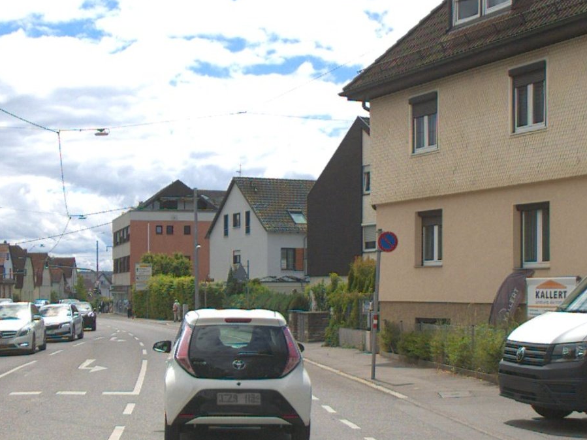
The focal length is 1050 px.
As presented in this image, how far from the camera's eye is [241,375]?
10.7 m

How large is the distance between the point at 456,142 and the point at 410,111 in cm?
212

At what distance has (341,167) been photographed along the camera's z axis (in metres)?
55.2

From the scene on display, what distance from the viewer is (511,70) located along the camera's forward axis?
24.5 metres

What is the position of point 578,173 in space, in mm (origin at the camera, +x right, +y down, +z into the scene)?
(5930, -911, 22523)

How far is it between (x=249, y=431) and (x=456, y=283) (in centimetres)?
1600

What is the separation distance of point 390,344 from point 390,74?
6848mm

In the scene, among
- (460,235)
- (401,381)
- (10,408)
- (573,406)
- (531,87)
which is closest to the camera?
(573,406)

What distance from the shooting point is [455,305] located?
26346mm

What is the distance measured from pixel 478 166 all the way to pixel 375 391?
7.77 metres

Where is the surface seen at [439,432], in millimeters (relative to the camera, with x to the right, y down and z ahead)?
(1801, 2496, 13000)

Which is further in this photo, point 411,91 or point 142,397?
point 411,91

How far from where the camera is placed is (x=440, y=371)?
22354 mm

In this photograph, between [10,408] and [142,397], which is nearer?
[10,408]

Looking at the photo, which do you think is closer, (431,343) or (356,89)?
(431,343)

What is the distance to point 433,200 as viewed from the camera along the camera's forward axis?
27147 mm

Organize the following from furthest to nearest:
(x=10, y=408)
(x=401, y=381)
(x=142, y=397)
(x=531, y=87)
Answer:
(x=531, y=87) → (x=401, y=381) → (x=142, y=397) → (x=10, y=408)

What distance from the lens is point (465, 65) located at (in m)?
25.4

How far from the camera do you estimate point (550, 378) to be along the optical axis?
13.3m

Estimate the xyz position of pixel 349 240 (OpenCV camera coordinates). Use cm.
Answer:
(285, 103, 5491)

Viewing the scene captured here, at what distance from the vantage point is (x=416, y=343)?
24.7 metres

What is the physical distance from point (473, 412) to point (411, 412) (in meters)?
0.91

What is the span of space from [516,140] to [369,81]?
19.6ft
